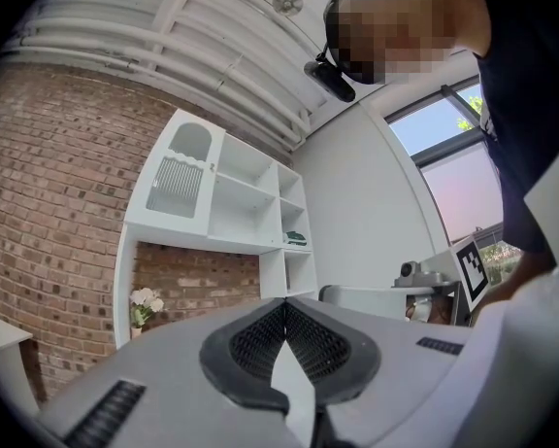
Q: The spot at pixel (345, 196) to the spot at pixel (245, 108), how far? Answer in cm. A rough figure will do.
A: 131
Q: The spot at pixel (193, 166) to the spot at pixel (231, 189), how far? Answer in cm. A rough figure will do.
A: 26
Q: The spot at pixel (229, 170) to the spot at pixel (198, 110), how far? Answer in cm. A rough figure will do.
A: 80
